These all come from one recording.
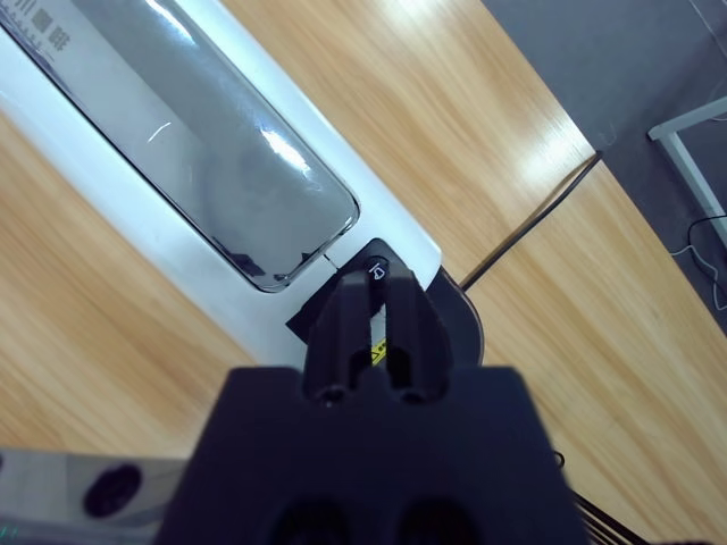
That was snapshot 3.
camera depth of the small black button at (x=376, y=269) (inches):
5.0
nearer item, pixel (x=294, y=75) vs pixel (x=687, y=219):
pixel (x=294, y=75)
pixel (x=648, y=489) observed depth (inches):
17.0
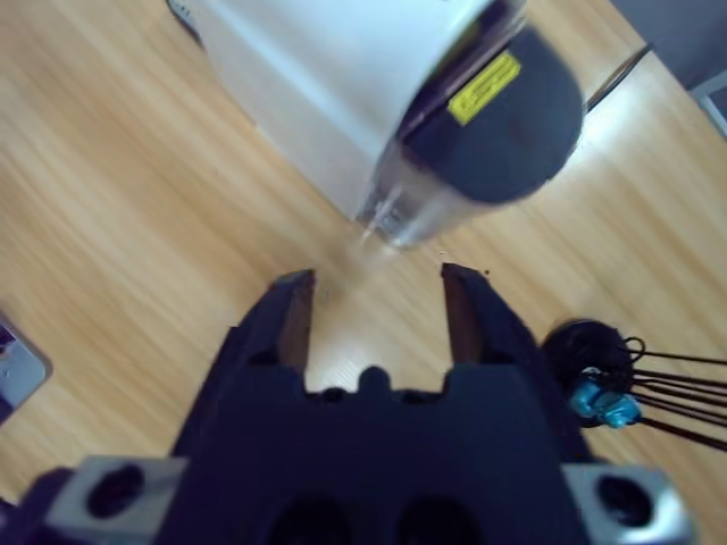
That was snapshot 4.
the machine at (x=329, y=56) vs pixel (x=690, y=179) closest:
machine at (x=329, y=56)
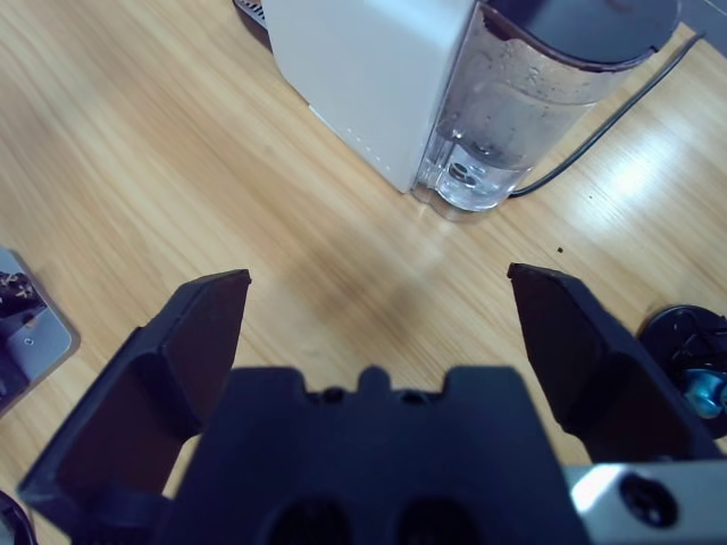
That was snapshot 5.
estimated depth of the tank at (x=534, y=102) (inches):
6.4
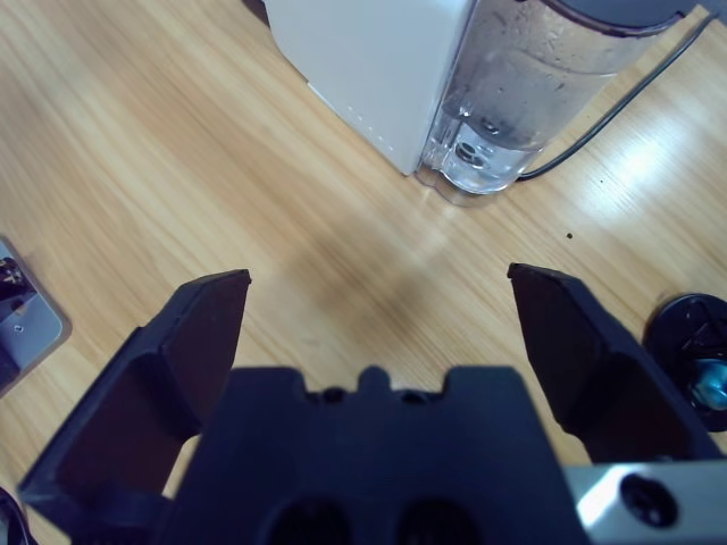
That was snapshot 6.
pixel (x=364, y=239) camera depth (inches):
10.9
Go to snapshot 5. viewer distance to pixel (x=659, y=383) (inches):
2.5
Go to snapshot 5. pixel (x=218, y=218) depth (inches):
11.2
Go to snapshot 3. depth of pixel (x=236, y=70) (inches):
4.8
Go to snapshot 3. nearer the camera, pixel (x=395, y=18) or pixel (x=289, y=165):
pixel (x=289, y=165)
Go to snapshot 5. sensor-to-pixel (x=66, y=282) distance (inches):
10.4
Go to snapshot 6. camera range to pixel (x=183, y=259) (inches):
10.3
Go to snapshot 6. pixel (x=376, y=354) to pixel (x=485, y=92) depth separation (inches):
3.2
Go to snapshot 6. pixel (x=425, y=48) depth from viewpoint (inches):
6.9
